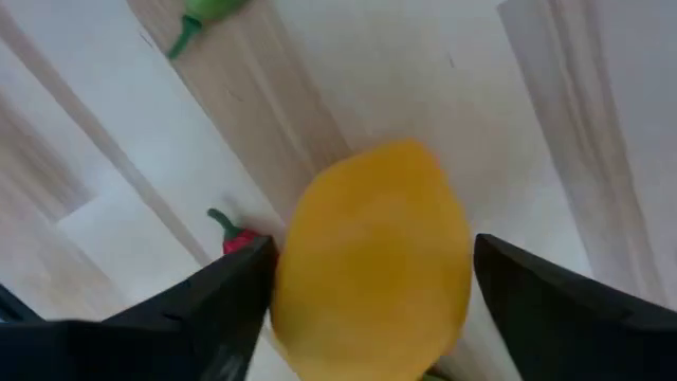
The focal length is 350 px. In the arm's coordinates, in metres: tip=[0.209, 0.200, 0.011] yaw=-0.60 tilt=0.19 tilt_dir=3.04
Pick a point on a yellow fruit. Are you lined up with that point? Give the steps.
Yellow fruit: pixel (369, 259)
Where the gripper would land: (376, 250)
Gap right in the image ≈ 0.000 m
Gap up in the image ≈ 0.016 m (measured in the arm's xy plane; from this camera angle, the point appears below the landing spot)
Image right, in the arm's axes = (cos(yaw), sin(yaw)) = (cos(-0.60), sin(-0.60)) = (0.825, -0.565)
Image up, in the arm's axes = (-sin(yaw), cos(yaw)) = (0.565, 0.825)
Move = gap right * image right + gap up * image up = 0.000 * (0.825, -0.565) + 0.016 * (0.565, 0.825) = (0.009, 0.013) m
Goal = tip + move = (0.209, 0.200) + (0.009, 0.013) = (0.218, 0.213) m
Length of the move = sqrt(0.009^2 + 0.013^2) = 0.016 m
Lined up (within 0.02 m)? 0.016 < 0.02, so yes
